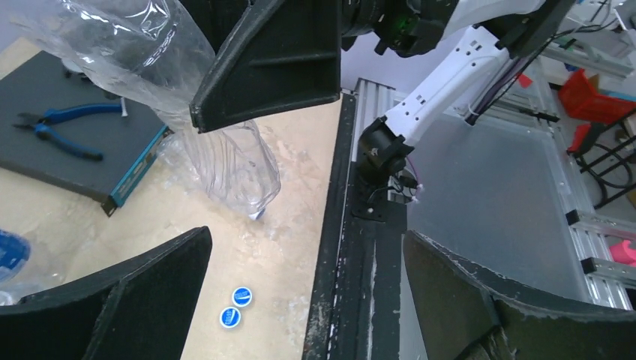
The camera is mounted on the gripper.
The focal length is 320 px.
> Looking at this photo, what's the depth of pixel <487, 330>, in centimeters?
7.3 cm
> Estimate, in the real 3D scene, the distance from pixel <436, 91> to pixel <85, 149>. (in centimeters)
55.8 cm
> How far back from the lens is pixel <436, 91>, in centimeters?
49.3 cm
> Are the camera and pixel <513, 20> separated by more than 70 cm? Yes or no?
No
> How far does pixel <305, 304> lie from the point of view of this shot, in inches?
20.1 in
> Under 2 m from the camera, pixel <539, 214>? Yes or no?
Yes
